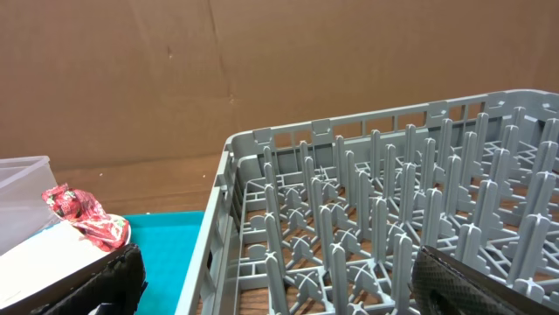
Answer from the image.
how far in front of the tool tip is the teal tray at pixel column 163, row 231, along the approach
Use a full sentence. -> In the gripper's forward direction, the gap from the tips to the teal tray measures 0.262 m.
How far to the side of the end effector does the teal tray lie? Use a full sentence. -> With respect to the gripper tips, the lateral displacement of the teal tray is 0.170 m left.
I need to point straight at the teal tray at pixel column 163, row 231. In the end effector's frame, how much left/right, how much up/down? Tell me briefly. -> Go 0.170 m left and 0.204 m down.
